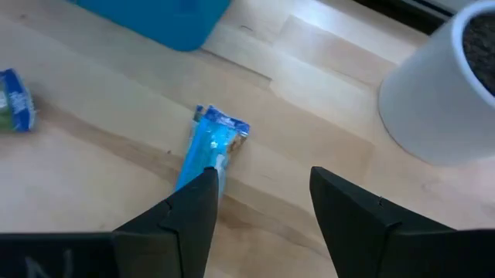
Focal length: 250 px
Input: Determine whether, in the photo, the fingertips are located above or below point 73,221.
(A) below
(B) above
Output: B
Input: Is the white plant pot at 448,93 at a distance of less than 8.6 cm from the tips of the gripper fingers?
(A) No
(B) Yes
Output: A
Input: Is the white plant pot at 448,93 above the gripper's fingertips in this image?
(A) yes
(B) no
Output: A
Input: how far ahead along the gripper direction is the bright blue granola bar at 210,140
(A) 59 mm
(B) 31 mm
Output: A
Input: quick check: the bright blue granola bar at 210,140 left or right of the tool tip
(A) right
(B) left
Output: B
